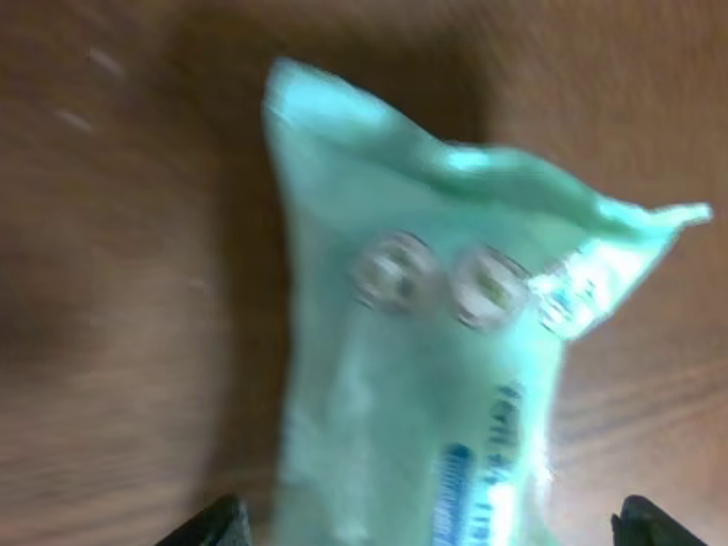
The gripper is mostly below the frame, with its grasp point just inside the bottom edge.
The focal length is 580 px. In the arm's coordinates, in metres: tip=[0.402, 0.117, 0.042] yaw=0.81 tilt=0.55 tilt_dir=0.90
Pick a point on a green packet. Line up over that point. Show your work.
Green packet: at (468, 257)
Spot straight below the gripper: (385, 483)
Error right in the picture ~ 0.017 m
Error up in the picture ~ 0.040 m
Picture right, in the arm's axes = (cos(yaw), sin(yaw)) = (cos(0.81), sin(0.81)) = (0.689, 0.724)
Picture up, in the arm's axes = (-sin(yaw), cos(yaw)) = (-0.724, 0.689)
Move = error right * picture right + error up * picture up = 0.017 * (0.689, 0.724) + 0.040 * (-0.724, 0.689) = (-0.017, 0.040) m
Goal = tip + move = (0.402, 0.117) + (-0.017, 0.040) = (0.385, 0.157) m
Distance to move = sqrt((-0.017)**2 + 0.040**2) = 0.043 m
Already lined up (within 0.02 m)? 0.043 >= 0.02, so no
